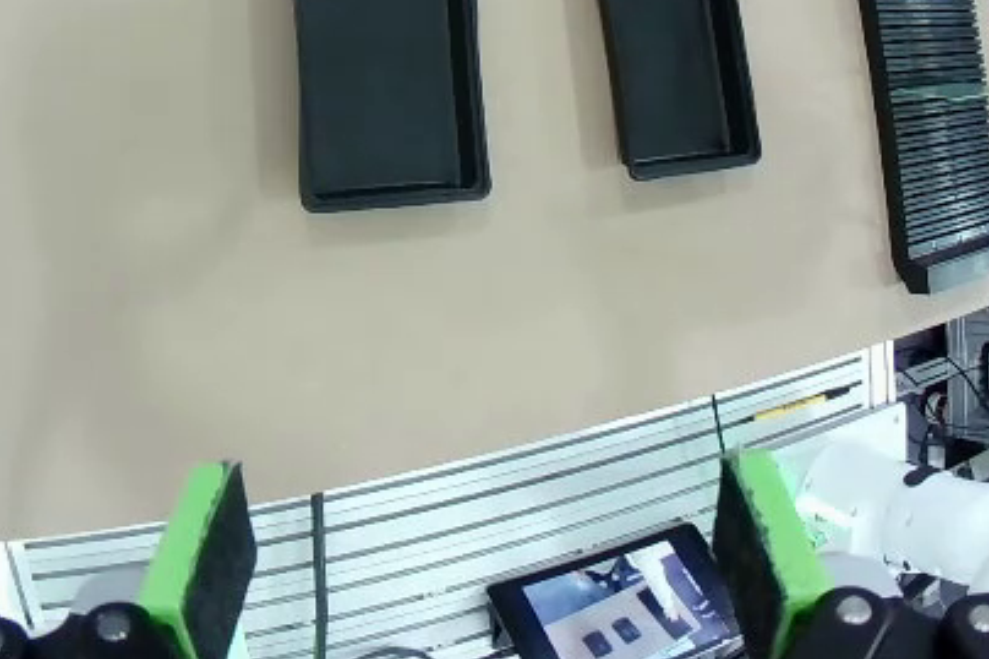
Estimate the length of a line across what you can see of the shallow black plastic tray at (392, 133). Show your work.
Physical span ≈ 13.0 cm
Opposite edges: (299, 77), (478, 69)
Span in pixels = sqrt((478 - 299)^2 + (77 - 69)^2) = 179 px
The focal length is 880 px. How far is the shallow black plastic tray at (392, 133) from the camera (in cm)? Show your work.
Distance from the camera = focal length * physical span / span in pixels = 880 * 13.0 / 179 = 63.9 cm
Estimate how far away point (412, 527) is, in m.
0.790
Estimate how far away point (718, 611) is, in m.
0.801
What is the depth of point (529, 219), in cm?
68.5
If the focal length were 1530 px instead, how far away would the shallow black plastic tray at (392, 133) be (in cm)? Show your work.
Distance from the camera = focal length * physical span / span in pixels = 1530 * 13.0 / 179 = 111.1 cm
